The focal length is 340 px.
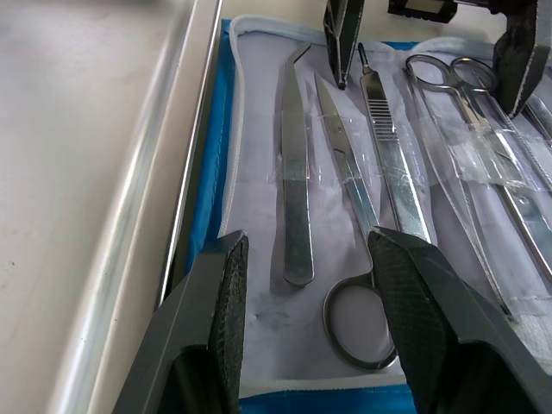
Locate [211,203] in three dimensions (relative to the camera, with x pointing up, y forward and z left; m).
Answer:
(0.001, 0.114, 0.022)

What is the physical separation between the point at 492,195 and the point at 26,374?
0.153 m

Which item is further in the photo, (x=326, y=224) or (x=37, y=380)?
(x=326, y=224)

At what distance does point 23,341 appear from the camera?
3.53 inches

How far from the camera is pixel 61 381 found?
8.6cm

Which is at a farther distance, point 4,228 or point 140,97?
point 140,97

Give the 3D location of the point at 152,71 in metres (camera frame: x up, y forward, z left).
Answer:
(0.061, 0.153, 0.056)

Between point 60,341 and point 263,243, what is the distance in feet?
0.205

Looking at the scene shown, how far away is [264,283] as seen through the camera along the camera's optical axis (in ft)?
0.335

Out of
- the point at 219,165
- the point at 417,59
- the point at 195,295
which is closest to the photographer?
the point at 195,295

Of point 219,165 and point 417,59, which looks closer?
point 219,165

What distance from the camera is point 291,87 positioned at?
0.150 metres

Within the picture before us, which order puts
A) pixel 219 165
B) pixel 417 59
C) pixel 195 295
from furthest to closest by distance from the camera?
pixel 417 59
pixel 219 165
pixel 195 295

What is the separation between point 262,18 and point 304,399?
0.166m

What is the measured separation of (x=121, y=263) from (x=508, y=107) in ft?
0.557

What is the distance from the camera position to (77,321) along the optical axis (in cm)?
9.4

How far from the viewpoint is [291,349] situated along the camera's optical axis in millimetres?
92

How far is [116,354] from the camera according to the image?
0.076 meters

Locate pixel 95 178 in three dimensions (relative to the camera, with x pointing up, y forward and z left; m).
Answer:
(0.010, 0.119, 0.064)

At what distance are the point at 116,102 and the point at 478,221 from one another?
14.6 centimetres

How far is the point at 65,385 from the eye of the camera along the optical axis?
0.282ft

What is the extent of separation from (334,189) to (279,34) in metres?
0.097

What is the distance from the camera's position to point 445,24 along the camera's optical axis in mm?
200
